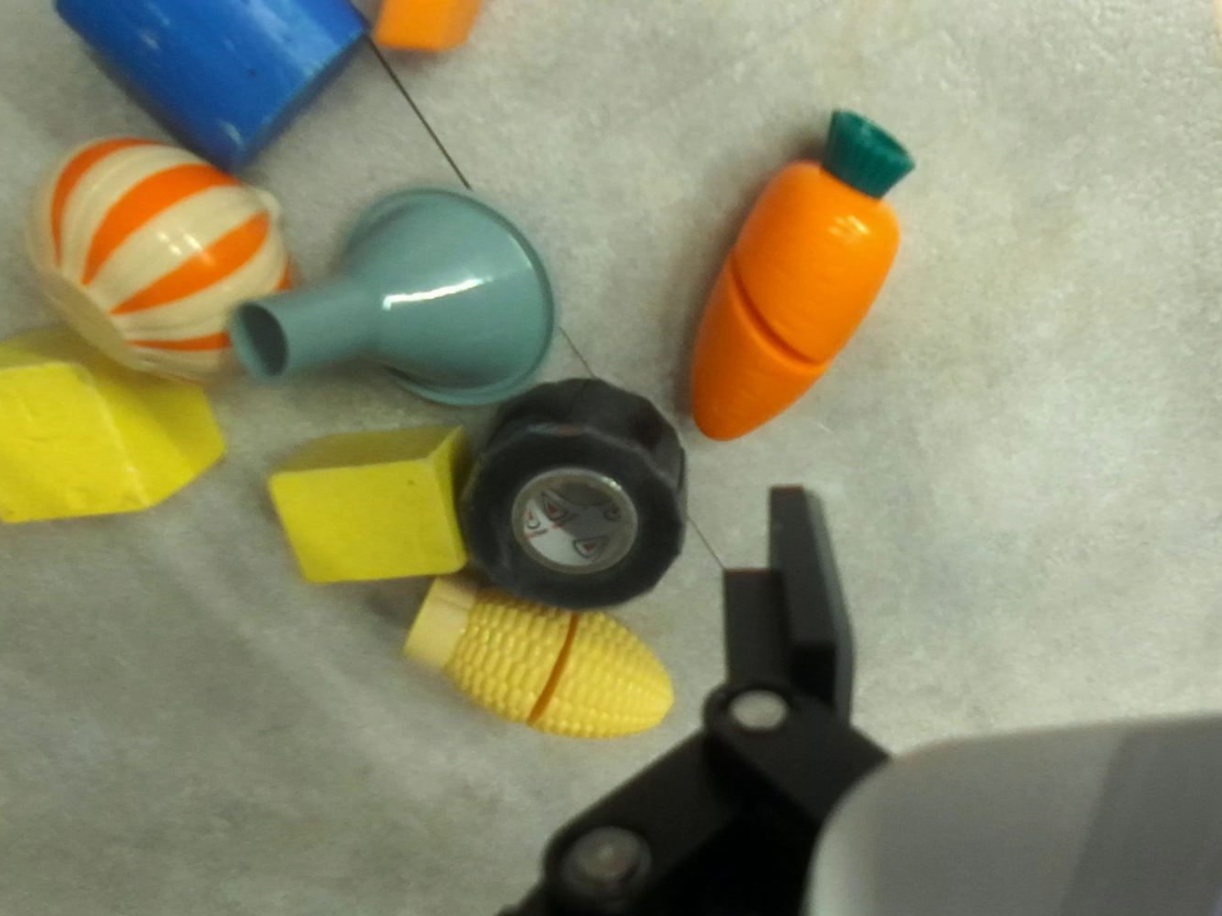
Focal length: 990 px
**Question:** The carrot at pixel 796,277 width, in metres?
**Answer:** 0.033 m

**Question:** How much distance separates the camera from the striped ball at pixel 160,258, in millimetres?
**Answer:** 193 mm

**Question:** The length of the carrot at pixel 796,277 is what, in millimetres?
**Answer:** 80 mm

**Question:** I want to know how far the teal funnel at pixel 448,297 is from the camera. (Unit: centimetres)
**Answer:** 22.1 cm

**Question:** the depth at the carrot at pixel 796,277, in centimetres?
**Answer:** 21.4 cm

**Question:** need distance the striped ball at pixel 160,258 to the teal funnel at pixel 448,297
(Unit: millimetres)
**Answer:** 56 mm

